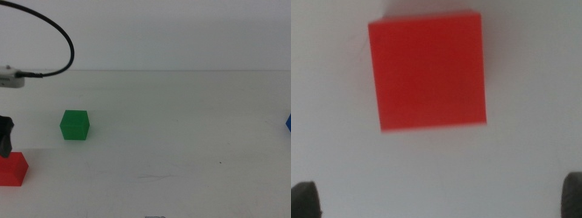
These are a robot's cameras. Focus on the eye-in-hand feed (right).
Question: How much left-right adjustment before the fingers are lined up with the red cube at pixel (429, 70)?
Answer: 6 millimeters to the left.

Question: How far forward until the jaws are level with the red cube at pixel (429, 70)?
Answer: 67 millimeters.

